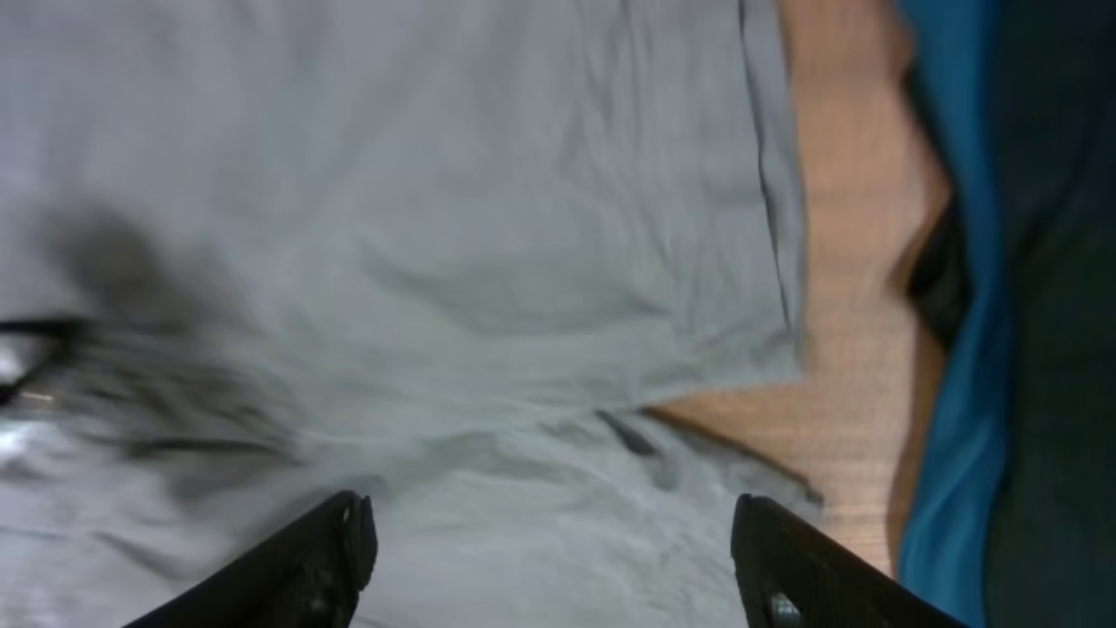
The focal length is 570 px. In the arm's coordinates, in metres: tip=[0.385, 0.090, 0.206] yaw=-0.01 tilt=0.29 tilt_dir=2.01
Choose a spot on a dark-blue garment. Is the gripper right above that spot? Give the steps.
Dark-blue garment: at (954, 468)
Spot straight below the gripper: (606, 311)
Error right in the image: about 0.180 m
Error up in the image: about -0.073 m
Image right, in the arm's axes = (cos(yaw), sin(yaw)) = (cos(-0.01), sin(-0.01)) = (1.000, -0.010)
Image up, in the arm's axes = (-sin(yaw), cos(yaw)) = (0.010, 1.000)
Move = error right * image right + error up * image up = 0.180 * (1.000, -0.010) + (-0.073) * (0.010, 1.000) = (0.179, -0.075) m
New position = tip + move = (0.385, 0.090) + (0.179, -0.075) = (0.564, 0.015) m
Distance to move = sqrt(0.179^2 + (-0.075)^2) = 0.194 m
Lined up (within 0.02 m)? 0.194 >= 0.02, so no
